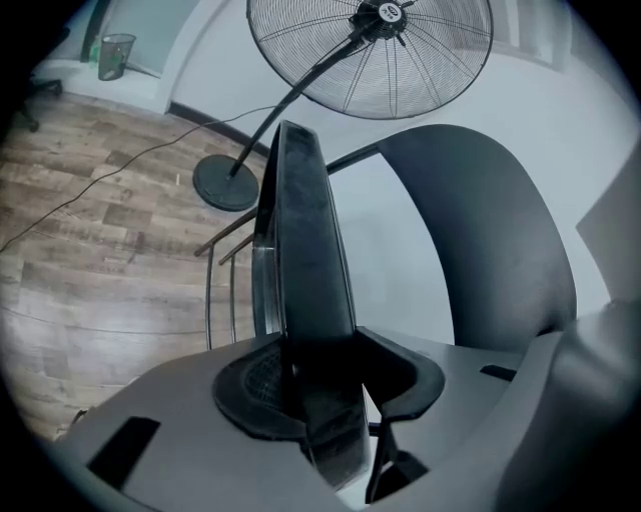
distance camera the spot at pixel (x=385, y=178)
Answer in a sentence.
The camera is separated from the spot at pixel (x=385, y=178) by 534 millimetres.
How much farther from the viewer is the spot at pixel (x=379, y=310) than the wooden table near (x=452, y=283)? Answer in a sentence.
This image doesn't seem to have a wooden table in it.
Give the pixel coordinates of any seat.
(x=305, y=251)
